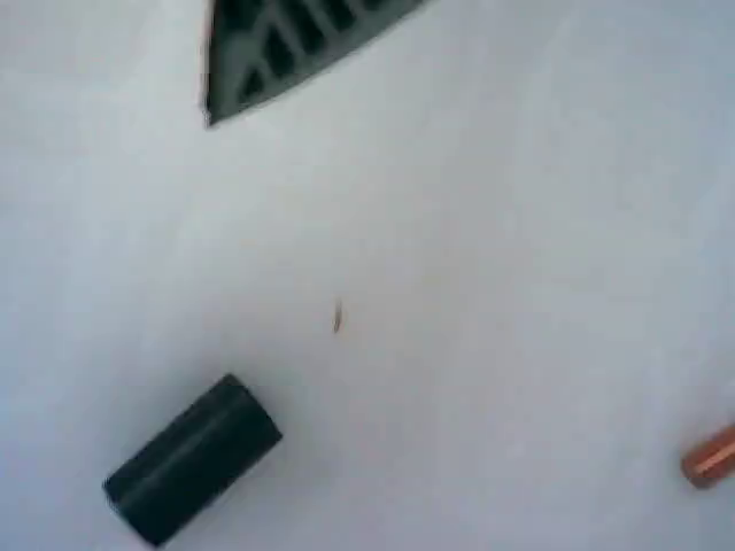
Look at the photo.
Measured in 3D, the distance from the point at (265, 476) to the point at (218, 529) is 1.3 inches.
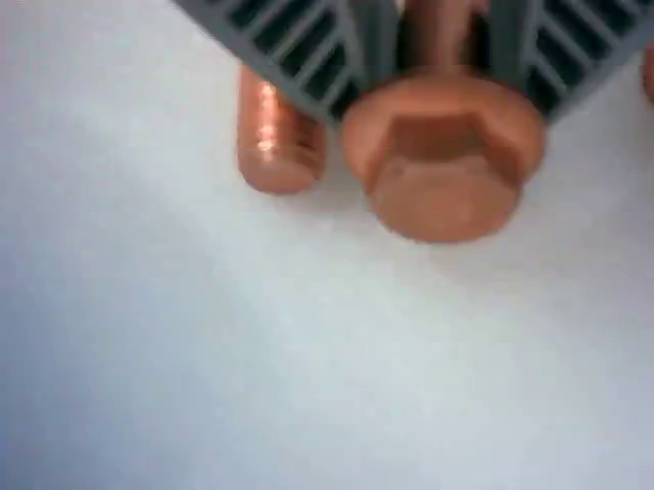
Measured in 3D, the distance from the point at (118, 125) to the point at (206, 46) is 1.5 inches.
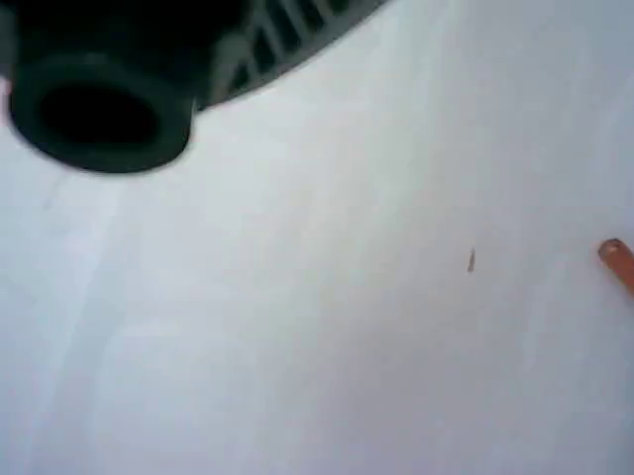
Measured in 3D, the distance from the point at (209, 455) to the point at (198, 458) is 0.3 inches.
